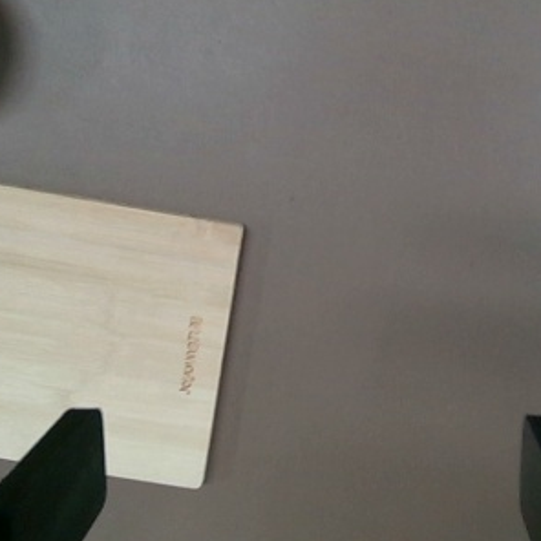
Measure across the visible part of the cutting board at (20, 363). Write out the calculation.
Actual span ≈ 23.6 cm
Edges: (6, 457), (47, 193)
Span in the image = sqrt((47 - 6)^2 + (457 - 193)^2) = 267 px
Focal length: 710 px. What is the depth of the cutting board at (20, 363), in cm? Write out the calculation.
Depth = focal length * actual span / span in the image = 710 * 23.6 / 267 = 62.8 cm
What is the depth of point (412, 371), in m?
0.631
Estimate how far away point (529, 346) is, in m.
0.632
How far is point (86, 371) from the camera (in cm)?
61.0
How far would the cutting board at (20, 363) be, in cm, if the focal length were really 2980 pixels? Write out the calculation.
Depth = focal length * actual span / span in the image = 2980 * 23.6 / 267 = 263.4 cm
